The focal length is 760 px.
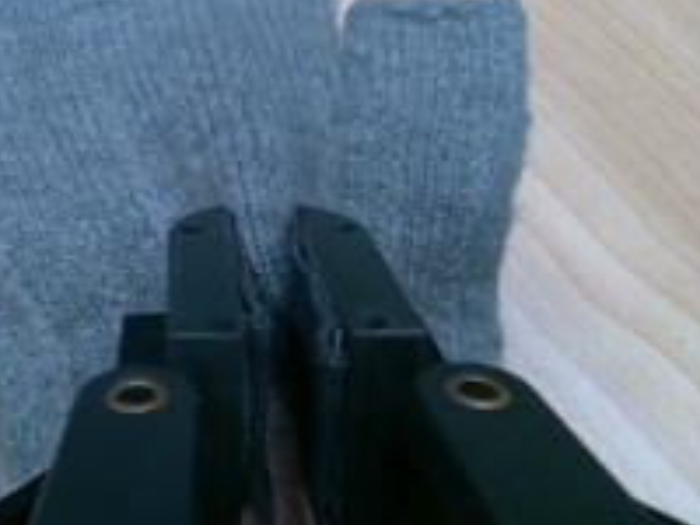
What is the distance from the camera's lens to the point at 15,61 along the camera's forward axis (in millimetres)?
110

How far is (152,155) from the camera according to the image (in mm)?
111

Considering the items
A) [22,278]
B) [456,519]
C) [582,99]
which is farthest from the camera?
[582,99]

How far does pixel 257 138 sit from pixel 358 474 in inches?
2.30

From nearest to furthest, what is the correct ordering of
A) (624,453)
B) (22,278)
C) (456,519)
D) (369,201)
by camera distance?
(456,519) < (22,278) < (369,201) < (624,453)

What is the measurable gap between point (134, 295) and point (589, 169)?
0.151m

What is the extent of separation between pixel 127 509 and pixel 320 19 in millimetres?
103

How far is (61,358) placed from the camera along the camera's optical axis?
0.101 meters

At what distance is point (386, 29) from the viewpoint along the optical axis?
135 mm

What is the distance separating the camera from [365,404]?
77 millimetres

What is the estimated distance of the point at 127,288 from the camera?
4.11 inches

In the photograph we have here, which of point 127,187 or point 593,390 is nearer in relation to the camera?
point 127,187

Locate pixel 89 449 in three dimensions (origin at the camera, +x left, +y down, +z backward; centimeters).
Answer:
(2.1, 1.5, -5.9)

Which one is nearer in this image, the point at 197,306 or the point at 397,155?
the point at 197,306

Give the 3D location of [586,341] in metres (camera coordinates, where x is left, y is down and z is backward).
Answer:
(-0.056, 0.019, -0.202)

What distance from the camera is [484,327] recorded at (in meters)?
0.126

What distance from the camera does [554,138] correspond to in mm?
221

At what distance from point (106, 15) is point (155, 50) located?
11 mm

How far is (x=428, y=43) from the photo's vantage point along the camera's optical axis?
5.32 inches

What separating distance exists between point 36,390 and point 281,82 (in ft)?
0.205

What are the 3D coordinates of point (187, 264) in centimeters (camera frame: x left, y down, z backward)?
(1.9, 0.0, -8.6)

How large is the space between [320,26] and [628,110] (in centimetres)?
12.4

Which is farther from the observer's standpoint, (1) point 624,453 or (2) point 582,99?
(2) point 582,99
